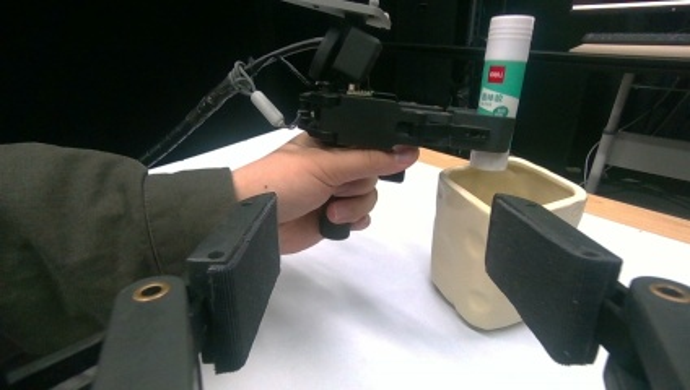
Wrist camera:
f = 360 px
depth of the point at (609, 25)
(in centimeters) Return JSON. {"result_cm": 158.1}
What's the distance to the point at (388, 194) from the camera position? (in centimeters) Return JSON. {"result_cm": 47.0}
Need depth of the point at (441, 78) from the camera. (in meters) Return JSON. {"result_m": 1.691}
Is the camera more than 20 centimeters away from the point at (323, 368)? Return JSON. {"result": true}
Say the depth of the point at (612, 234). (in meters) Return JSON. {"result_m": 0.374}
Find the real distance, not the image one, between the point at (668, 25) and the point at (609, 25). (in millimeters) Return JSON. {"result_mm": 229}
